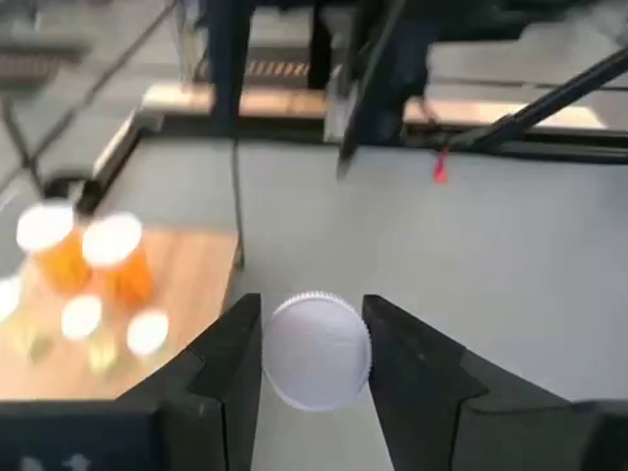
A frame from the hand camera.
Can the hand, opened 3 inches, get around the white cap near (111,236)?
Yes.
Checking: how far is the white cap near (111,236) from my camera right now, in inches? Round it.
13 inches.
